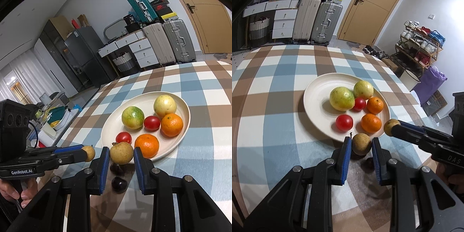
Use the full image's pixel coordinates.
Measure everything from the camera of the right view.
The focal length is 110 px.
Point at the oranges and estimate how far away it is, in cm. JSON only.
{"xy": [371, 123], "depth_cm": 26.9}
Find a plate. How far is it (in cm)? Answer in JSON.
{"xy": [314, 99], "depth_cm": 28.6}
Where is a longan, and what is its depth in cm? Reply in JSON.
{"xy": [361, 144], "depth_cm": 12.6}
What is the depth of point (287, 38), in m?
1.431
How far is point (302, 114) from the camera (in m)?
0.249
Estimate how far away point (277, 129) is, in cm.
19.5
